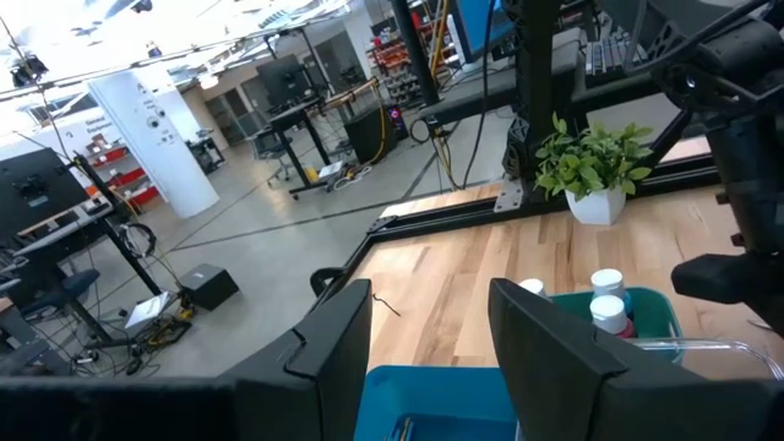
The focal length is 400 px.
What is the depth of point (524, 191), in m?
0.734
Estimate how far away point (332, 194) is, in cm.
460.2
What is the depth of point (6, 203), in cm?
248.9
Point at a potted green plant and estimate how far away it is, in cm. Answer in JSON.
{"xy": [589, 170], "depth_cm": 54.3}
